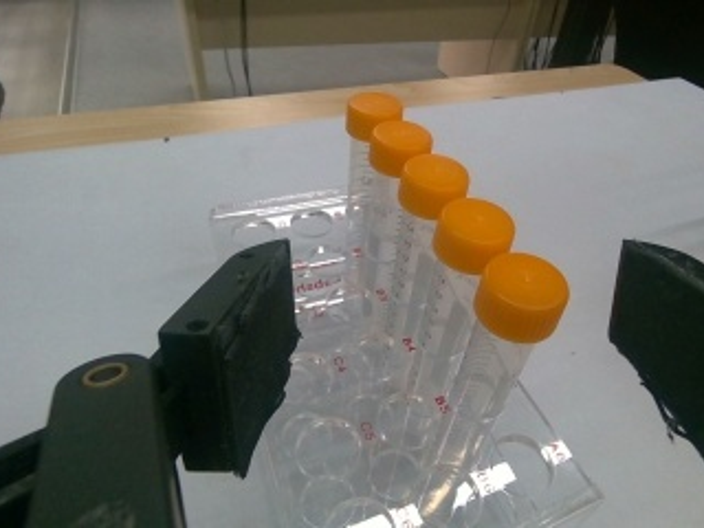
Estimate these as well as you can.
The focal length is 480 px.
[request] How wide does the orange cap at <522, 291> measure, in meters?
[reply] ~0.019 metres
